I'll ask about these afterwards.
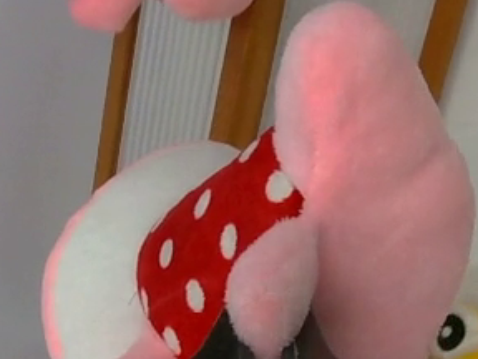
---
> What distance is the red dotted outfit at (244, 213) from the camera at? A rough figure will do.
15 cm.
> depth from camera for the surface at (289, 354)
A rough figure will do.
11 cm.
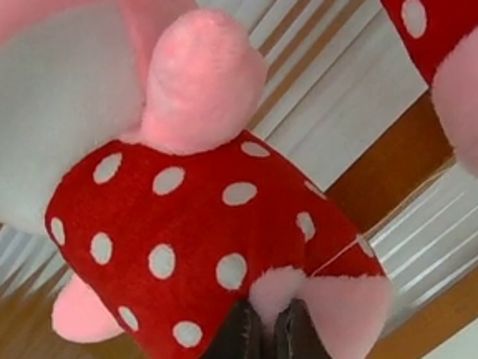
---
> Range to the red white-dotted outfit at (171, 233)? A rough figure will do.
15 cm.
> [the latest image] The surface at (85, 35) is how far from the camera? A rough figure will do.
16 cm.
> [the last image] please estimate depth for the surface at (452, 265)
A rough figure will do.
33 cm.
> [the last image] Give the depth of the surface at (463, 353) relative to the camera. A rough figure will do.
34 cm.
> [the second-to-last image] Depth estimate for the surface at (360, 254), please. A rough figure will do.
14 cm.
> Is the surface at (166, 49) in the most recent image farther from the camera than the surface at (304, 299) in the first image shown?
Yes.
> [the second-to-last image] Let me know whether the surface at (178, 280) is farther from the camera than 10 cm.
Yes.
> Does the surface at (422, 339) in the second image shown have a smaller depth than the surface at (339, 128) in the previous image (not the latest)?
No.
